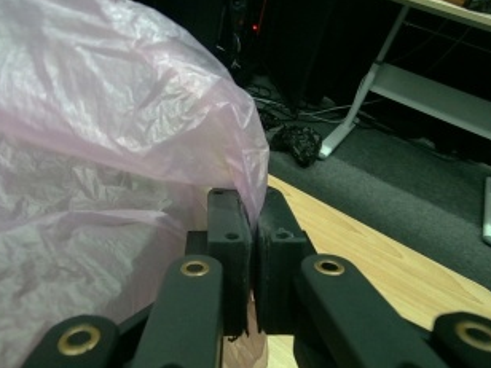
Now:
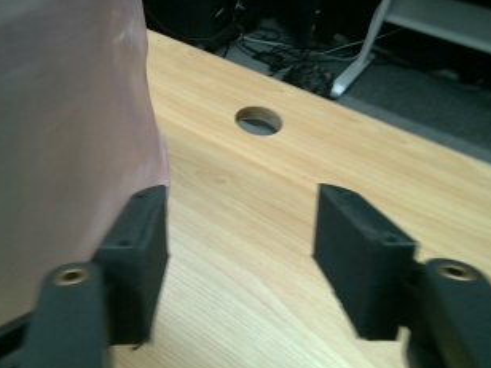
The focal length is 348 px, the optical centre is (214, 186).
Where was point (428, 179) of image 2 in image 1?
[424, 298]
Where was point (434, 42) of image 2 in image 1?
[413, 112]
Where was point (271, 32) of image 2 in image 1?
[264, 90]
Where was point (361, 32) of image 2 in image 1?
[347, 98]
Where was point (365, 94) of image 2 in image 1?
[350, 157]
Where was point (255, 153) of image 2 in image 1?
hidden
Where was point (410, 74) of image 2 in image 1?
[391, 139]
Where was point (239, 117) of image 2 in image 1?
hidden
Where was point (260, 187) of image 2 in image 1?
hidden
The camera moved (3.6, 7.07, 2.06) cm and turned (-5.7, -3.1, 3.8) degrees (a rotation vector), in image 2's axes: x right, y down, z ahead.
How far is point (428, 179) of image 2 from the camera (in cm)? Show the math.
In image 1: (424, 298)
Lens distortion: small
Without the rotation = (424, 298) rotated by (5.7, 3.1, -3.8) degrees = (451, 249)
Parallax in y = 249 - 179 = 70 px
Pixels from centre = 249 - 186 = 63 px
Depth = (focal length * move down - pixels from centre * move ahead) / parallax = (348 * 7.07 - 63 * 2.06) / 70 = (2460.36 - 129.78) / 70 = 2330.58 / 70 = 33.3 cm
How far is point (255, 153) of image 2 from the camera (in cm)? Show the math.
In image 1: hidden, so can't triangulate
Estimated depth: about 32.7 cm
